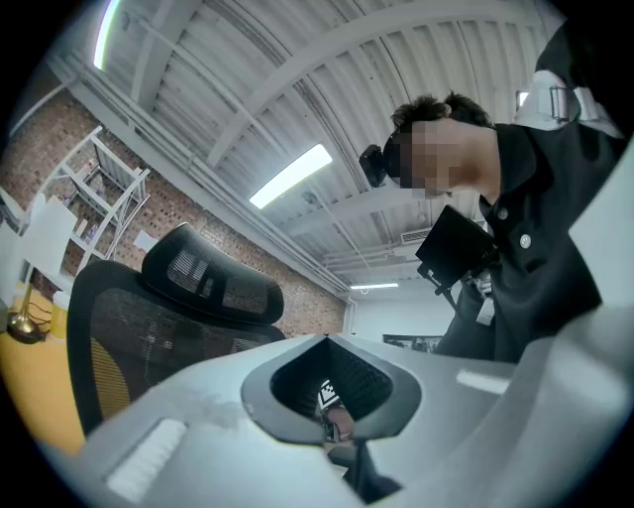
So how far away from us is pixel (343, 277) in this picture? I need it in m.
Answer:
4.18 m
Pixel (420, 217) further away than pixel (422, 323)? (Y/N)
Answer:
N
Work out how much farther pixel (375, 334) lies from the camera than pixel (302, 121) does. I need it in m.
Answer:
2.28 m
What's the camera depth reading for pixel (221, 169)? I need it in m.
Answer:
1.92 m
distance from camera to pixel (249, 171)? I need it in m.
Answer:
1.93 m
